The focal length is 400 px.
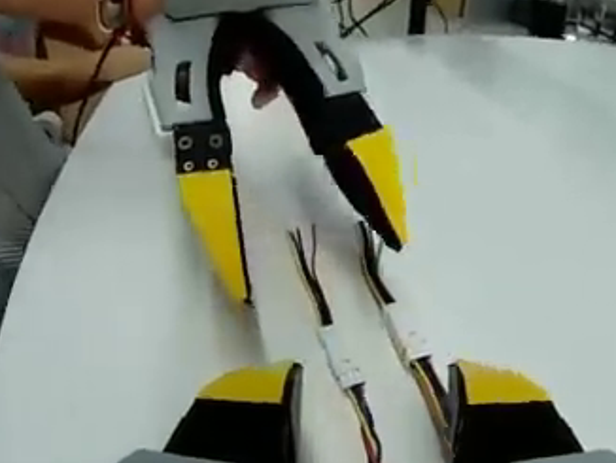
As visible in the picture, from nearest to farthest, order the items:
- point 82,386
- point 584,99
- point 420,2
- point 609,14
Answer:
1. point 82,386
2. point 584,99
3. point 420,2
4. point 609,14

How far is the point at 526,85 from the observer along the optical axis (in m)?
0.428

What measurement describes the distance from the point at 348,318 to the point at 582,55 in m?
0.748

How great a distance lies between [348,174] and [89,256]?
0.574ft

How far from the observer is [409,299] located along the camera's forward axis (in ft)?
0.644

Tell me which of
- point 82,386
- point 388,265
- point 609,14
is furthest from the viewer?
point 609,14

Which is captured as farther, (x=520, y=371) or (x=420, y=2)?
(x=420, y=2)

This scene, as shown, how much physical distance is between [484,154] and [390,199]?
181 mm

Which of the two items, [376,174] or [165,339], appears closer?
[376,174]

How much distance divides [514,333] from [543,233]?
0.088 metres

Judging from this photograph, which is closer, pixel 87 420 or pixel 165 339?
pixel 87 420

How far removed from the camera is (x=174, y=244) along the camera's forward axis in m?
0.236

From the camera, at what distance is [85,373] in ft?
0.549

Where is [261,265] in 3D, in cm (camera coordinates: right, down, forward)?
(-2.6, 1.9, 22.1)

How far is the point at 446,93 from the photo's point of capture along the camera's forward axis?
0.404 m

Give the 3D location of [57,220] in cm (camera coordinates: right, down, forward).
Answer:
(-19.1, -0.4, 26.0)

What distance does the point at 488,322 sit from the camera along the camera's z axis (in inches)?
7.09

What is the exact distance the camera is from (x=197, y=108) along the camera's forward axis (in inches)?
5.96

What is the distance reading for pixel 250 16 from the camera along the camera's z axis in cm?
17.1

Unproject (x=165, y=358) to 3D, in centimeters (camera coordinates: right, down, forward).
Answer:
(-6.9, 6.1, 17.6)

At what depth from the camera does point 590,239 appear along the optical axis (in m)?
0.215

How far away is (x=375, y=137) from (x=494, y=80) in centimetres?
37.7

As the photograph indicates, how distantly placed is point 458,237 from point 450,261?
0.075ft
